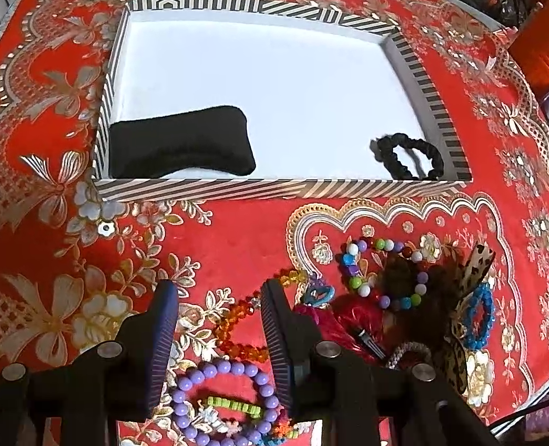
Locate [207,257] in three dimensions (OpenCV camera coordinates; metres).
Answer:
(-0.047, 0.025, 0.225)

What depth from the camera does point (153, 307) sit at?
10.0 cm

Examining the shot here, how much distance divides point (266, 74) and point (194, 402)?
11.51 inches

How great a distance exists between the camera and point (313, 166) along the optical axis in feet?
0.891

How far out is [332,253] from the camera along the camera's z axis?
0.825 ft

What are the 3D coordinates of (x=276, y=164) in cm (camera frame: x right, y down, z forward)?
(0.2, -4.7, 26.2)

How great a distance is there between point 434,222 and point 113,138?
29.4 cm

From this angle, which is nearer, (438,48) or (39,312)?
(39,312)

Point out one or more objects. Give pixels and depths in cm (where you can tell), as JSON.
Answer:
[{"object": "striped tray", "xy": [272, 190], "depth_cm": 23.1}, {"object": "black scrunchie", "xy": [410, 157], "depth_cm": 30.9}, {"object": "black cushion", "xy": [181, 142], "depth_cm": 21.4}, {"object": "purple bead bracelet", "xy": [223, 402]}]

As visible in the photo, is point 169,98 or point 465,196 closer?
point 169,98

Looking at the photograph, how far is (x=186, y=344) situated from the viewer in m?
0.200

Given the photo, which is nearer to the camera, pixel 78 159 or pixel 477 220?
pixel 78 159

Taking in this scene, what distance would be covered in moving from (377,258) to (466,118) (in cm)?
27.5

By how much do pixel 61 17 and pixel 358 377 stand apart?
0.445 metres

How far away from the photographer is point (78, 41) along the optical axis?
0.264m

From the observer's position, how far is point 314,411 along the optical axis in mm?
72

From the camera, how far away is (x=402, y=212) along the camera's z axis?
0.285 meters

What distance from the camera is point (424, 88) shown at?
1.071 ft
